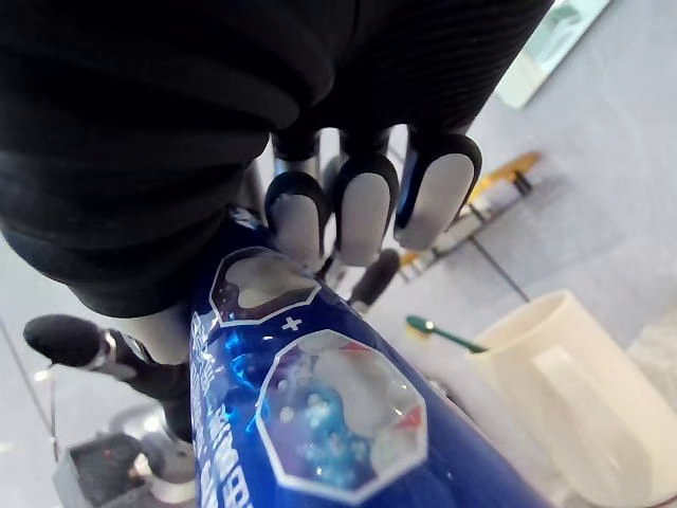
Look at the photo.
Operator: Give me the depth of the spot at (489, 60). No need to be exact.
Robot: It's about 0.06 m away.
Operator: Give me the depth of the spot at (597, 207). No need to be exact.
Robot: It's about 0.44 m away.
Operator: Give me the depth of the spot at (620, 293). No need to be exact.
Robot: It's about 0.46 m away.
